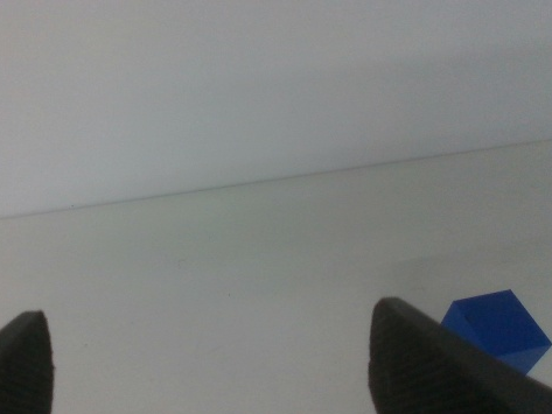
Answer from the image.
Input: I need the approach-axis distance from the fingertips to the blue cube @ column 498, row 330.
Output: It's 0.209 meters.
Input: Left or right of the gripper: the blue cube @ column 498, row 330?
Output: Easy: right.
